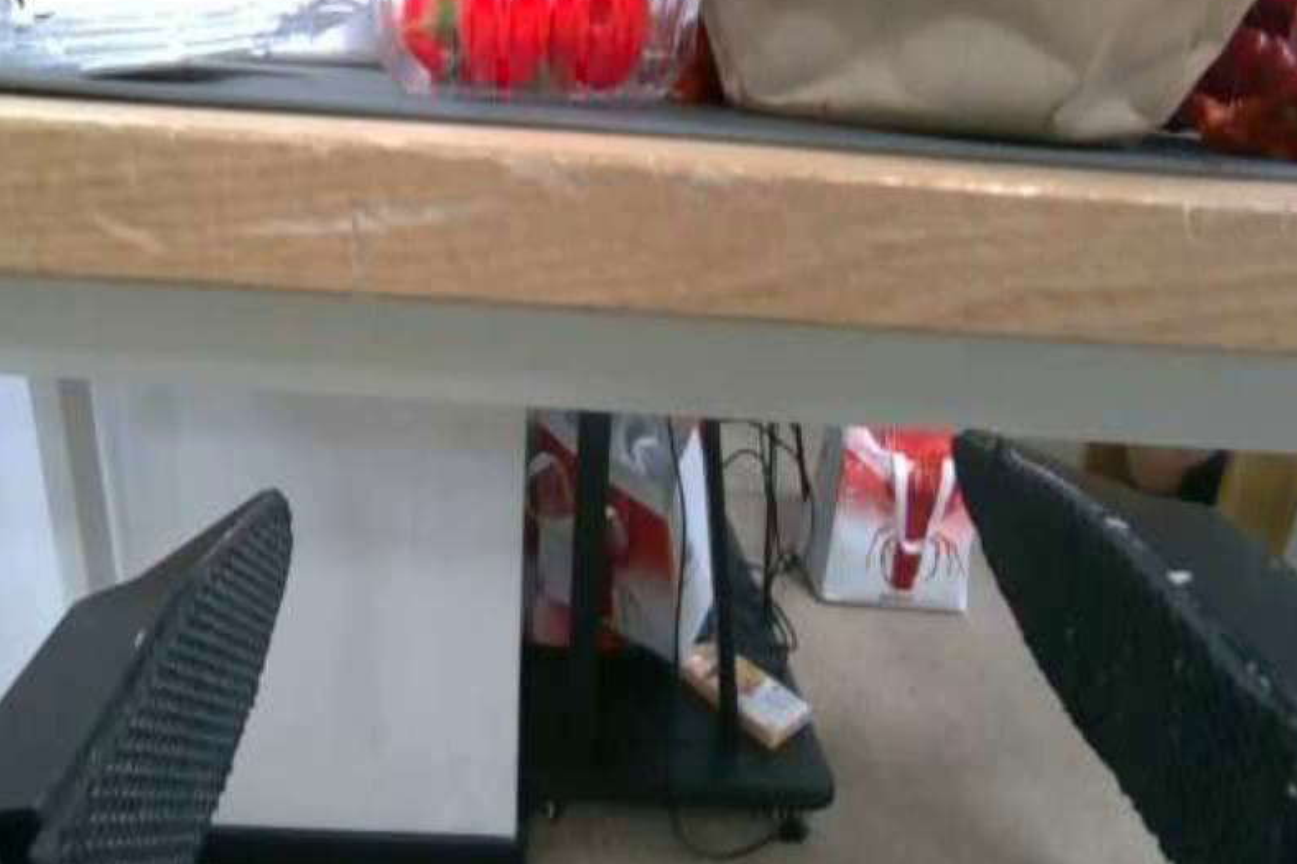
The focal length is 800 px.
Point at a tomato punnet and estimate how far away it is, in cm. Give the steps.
Position in the image: (596, 0)
Edges: (550, 19), (649, 19)
Size in pixels = 649 - 550 = 99 px
Physical size ≈ 2.6 cm
Depth = focal length × physical size / size in pixels = 800 × 2.6 / 99 = 21.0 cm
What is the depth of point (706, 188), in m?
0.140
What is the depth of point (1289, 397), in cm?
16.1
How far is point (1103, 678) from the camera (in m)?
0.089
